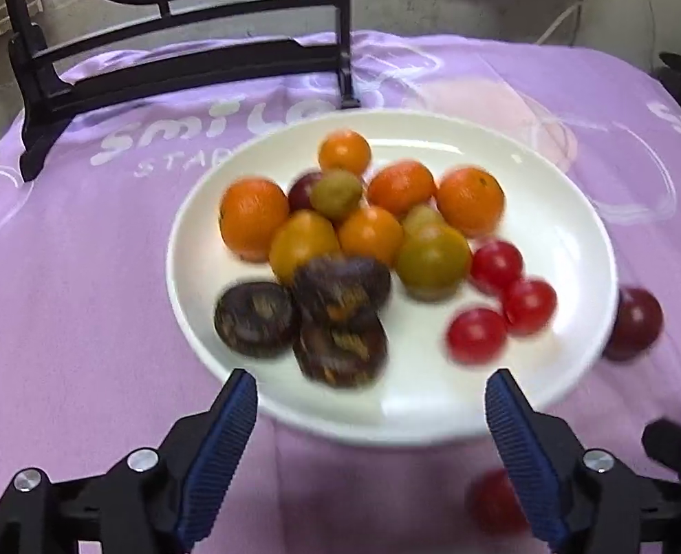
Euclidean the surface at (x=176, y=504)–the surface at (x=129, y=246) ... 23.7 cm
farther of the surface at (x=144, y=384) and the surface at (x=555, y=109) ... The surface at (x=555, y=109)
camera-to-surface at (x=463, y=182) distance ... 23.9 cm
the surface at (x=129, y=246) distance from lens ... 26.7 cm
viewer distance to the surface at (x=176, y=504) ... 6.8 cm
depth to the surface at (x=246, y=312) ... 19.2 cm
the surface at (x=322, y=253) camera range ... 21.0 cm
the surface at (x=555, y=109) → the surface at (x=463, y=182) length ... 21.0 cm
